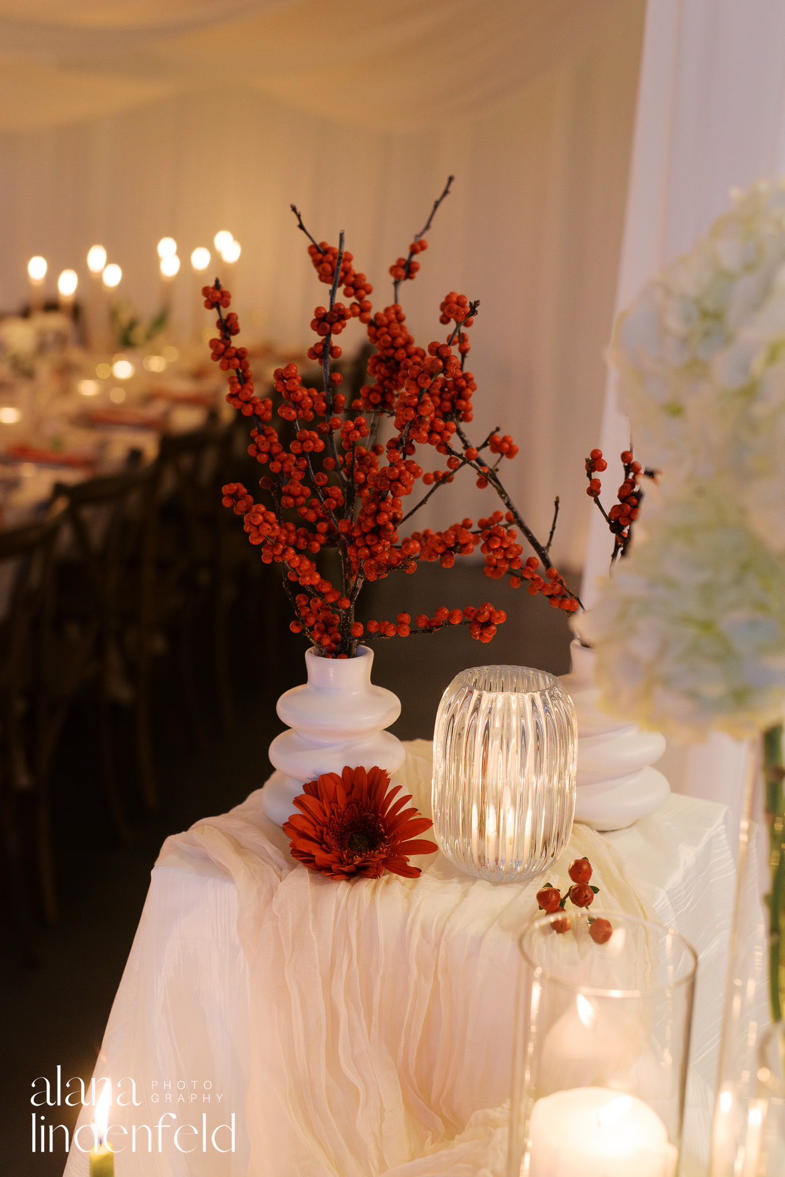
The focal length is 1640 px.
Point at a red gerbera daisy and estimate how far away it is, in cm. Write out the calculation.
Pixel: (357, 826)
Edge pixels: (292, 815), (434, 843)
Span in pixels = √((434 − 292)² + (843 − 815)²) = 145 px
Actual span ≈ 10.4 cm
Distance = focal length × actual span ÷ span in pixels = 1640 × 10.4 ÷ 145 = 117.6 cm
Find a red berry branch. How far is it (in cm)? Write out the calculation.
Pixel: (365, 470)
Edge pixels: (294, 208), (425, 632)
Span in pixels = √((425 − 294)² + (632 − 208)²) = 444 px
Actual span ≈ 32.8 cm
Distance = focal length × actual span ÷ span in pixels = 1640 × 32.8 ÷ 444 = 121.2 cm
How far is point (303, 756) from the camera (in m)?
1.22
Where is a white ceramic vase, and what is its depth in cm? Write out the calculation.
Pixel: (611, 757)
Edge pixels: (573, 642), (632, 820)
Span in pixels = √((632 − 573)² + (820 − 642)²) = 188 px
Actual span ≈ 14.6 cm
Distance = focal length × actual span ÷ span in pixels = 1640 × 14.6 ÷ 188 = 127.4 cm
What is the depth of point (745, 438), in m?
0.78
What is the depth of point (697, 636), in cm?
79.3
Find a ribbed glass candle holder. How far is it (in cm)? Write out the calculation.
Pixel: (505, 772)
Edge pixels: (501, 880), (507, 666)
Span in pixels = √((507 − 501)² + (880 − 666)²) = 214 px
Actual span ≈ 15.2 cm
Distance = focal length × actual span ÷ span in pixels = 1640 × 15.2 ÷ 214 = 116.5 cm
